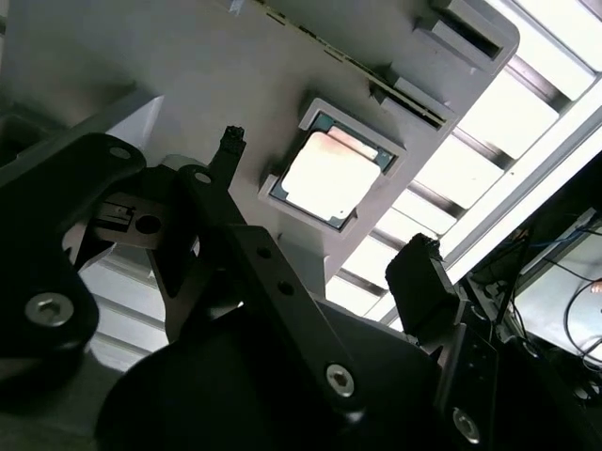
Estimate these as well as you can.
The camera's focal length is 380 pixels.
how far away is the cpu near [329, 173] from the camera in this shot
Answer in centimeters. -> 19.8cm
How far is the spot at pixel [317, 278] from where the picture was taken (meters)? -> 0.223m
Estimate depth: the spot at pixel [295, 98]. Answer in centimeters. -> 19.2cm
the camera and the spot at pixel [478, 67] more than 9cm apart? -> Yes
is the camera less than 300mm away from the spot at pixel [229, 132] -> Yes
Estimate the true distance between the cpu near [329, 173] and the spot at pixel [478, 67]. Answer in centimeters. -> 8.4cm
